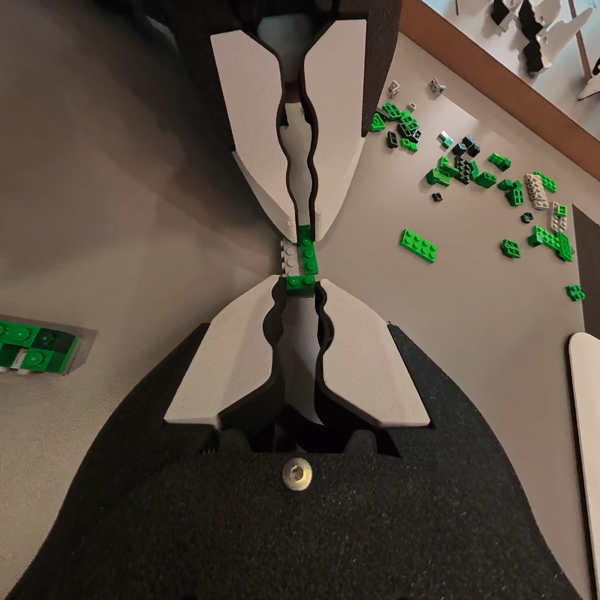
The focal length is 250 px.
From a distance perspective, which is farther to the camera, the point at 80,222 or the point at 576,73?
the point at 576,73

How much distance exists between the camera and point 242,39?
0.338 ft

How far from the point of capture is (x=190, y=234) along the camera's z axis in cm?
14.9

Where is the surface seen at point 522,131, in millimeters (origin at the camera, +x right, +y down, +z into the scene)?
(297, -226, 336)

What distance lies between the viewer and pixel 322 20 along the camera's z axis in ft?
0.35

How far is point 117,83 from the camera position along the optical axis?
16.4 cm

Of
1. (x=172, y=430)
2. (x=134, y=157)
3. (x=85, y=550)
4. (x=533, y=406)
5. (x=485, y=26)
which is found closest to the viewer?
(x=85, y=550)

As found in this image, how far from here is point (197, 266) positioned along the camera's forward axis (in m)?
0.14

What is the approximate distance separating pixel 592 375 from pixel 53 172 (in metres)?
0.42

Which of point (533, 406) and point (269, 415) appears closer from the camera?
point (269, 415)

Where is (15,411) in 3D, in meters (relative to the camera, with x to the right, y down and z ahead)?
(-0.115, 0.045, 0.102)

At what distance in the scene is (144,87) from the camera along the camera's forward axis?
17.0cm

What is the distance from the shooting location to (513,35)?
0.36 metres

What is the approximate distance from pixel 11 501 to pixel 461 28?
0.54m

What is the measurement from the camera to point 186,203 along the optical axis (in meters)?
0.15

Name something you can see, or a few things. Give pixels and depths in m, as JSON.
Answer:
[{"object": "short two-stud bright-green brick", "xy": [300, 285], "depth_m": 0.137}]

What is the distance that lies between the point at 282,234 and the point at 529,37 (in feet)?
1.76

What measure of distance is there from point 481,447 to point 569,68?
2.094 feet
